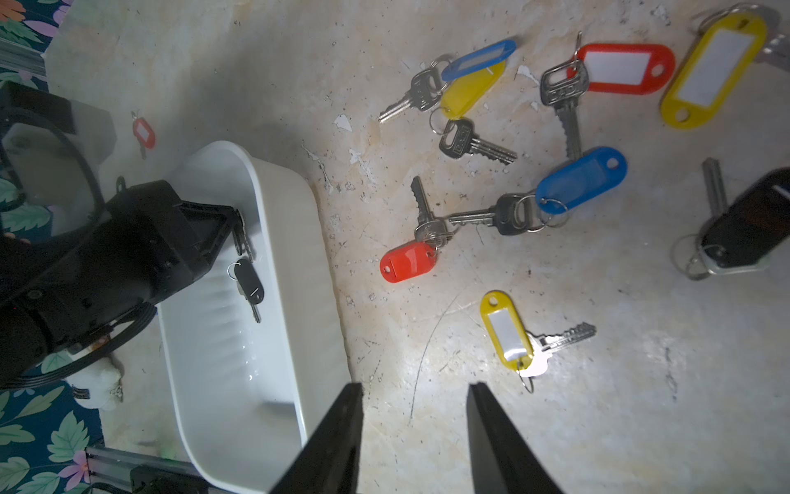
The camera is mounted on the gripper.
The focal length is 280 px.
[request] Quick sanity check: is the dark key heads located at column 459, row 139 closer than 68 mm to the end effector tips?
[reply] No
